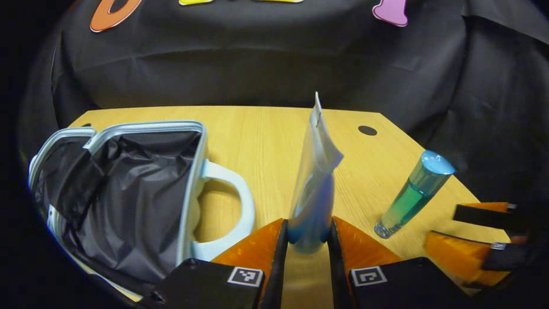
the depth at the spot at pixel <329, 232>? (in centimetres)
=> 11.9 centimetres
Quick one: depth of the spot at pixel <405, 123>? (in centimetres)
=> 56.9 centimetres
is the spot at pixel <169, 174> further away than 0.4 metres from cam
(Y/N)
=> N
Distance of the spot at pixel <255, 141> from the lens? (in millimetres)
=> 374 millimetres
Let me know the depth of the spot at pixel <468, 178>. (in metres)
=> 0.442 metres
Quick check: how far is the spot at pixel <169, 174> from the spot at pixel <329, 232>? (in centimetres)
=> 25.6 centimetres
